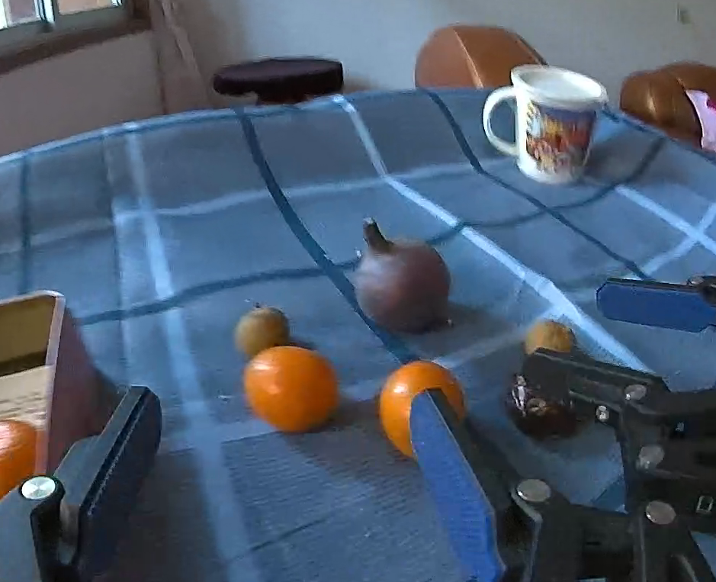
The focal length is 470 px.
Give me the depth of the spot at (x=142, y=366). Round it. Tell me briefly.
The spot at (x=142, y=366) sits about 0.22 m away.
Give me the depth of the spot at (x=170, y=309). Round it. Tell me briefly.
The spot at (x=170, y=309) sits about 0.25 m away.
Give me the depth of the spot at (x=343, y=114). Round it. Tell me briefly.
The spot at (x=343, y=114) sits about 0.42 m away.
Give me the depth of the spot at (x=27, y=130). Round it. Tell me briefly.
The spot at (x=27, y=130) sits about 1.21 m away.
